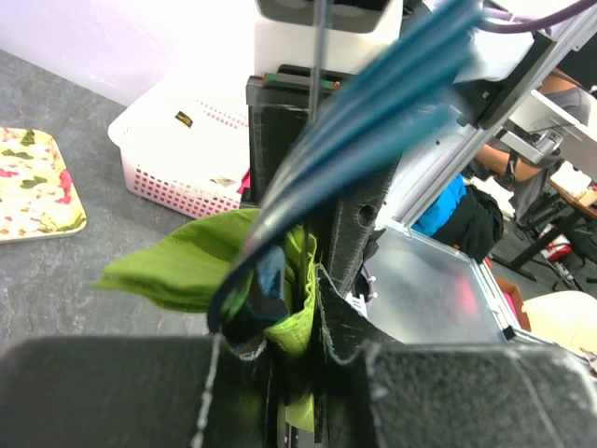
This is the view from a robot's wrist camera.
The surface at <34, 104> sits 610 mm from the camera.
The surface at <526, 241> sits 3763 mm from the camera.
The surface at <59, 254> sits 441 mm from the camera.
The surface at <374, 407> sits 30 mm from the camera.
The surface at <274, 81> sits 142 mm from the camera.
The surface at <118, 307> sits 430 mm from the camera.
